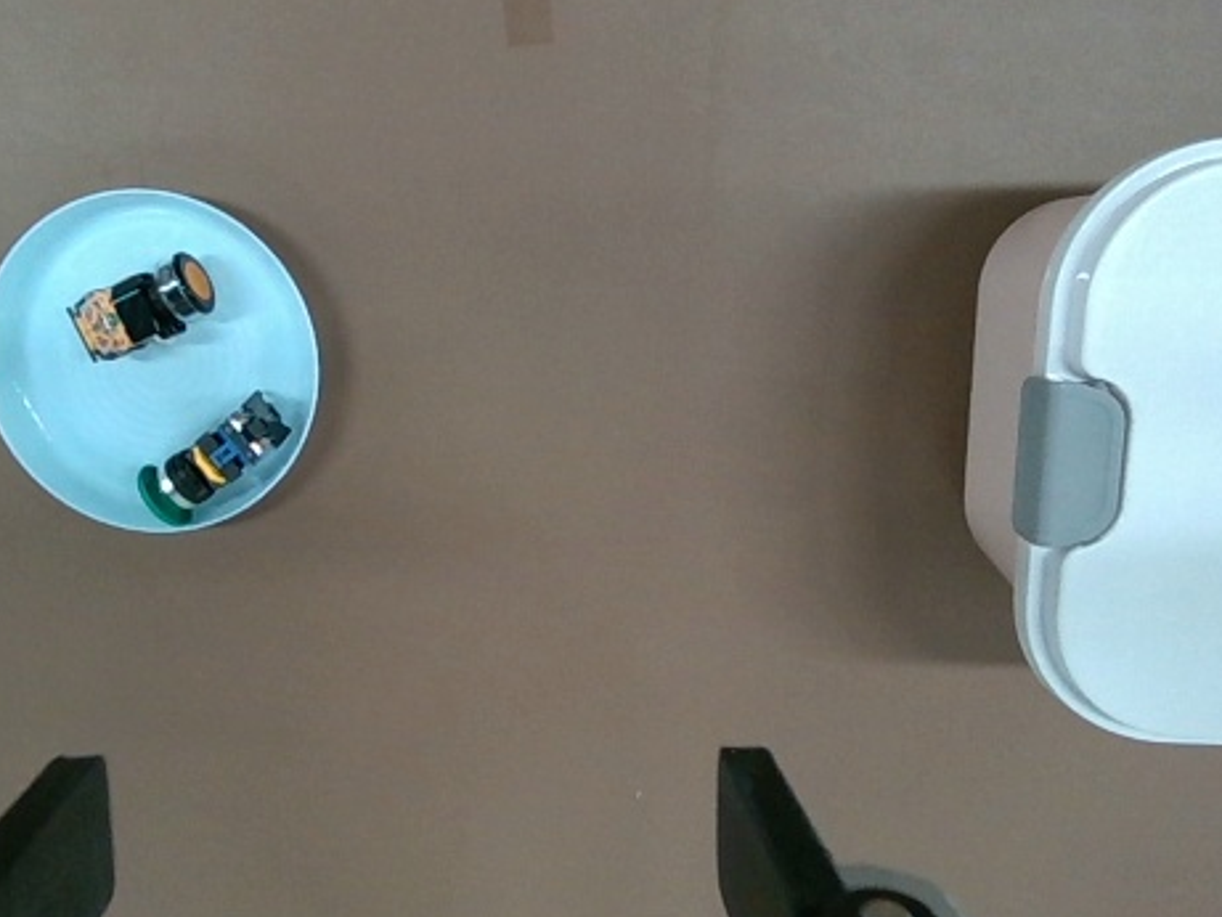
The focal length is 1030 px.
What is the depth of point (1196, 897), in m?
0.58
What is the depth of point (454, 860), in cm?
60.6
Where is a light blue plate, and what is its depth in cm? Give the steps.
Position in the image: (80, 422)
Edges: (148, 192), (148, 531)
Size in pixels = 531 - 192 = 339 px
Physical size ≈ 18.3 cm
Depth = focal length · physical size / size in pixels = 1030 · 18.3 / 339 = 55.6 cm
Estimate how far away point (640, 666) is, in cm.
57.6
